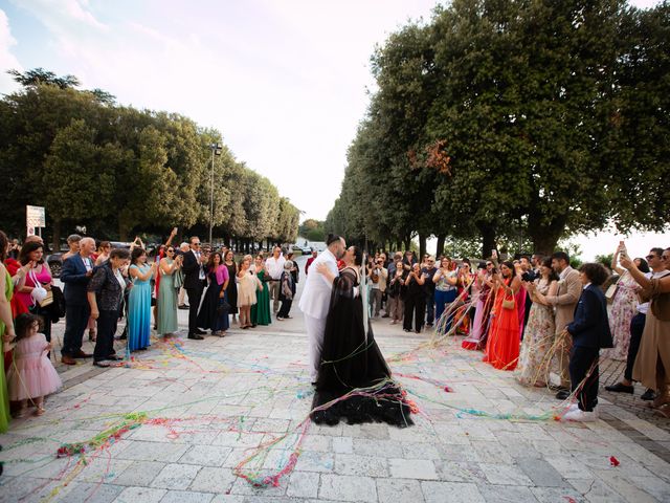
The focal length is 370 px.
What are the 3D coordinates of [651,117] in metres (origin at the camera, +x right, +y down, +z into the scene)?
(11.57, -4.88, 13.48)

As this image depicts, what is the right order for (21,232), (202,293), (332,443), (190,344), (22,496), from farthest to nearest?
(21,232) → (202,293) → (190,344) → (332,443) → (22,496)

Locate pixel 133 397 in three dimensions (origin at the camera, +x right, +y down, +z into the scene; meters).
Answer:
(-2.62, 1.90, 4.80)

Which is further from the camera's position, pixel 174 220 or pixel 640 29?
pixel 174 220

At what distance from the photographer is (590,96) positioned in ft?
44.6

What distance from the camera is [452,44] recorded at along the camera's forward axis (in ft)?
47.0

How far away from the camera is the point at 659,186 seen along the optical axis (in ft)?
47.1

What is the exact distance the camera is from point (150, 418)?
4211mm

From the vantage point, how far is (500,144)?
13.7 metres

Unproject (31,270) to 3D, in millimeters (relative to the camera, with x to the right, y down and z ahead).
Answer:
(-4321, 276, 5258)

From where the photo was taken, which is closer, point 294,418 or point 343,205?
point 294,418

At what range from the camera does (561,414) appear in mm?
4746

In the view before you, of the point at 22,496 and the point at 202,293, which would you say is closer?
the point at 22,496

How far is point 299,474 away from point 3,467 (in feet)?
8.36

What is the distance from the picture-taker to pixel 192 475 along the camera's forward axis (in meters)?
3.18

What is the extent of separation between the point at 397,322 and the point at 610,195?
9.80 m

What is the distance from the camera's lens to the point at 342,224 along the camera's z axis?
5197 cm

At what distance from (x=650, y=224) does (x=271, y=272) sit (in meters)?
16.4

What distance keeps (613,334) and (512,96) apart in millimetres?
9665

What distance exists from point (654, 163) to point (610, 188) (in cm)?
179

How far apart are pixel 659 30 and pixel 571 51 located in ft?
9.85

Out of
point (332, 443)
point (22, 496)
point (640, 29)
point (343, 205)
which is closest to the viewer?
point (22, 496)

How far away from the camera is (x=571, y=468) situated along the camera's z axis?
3.50 meters
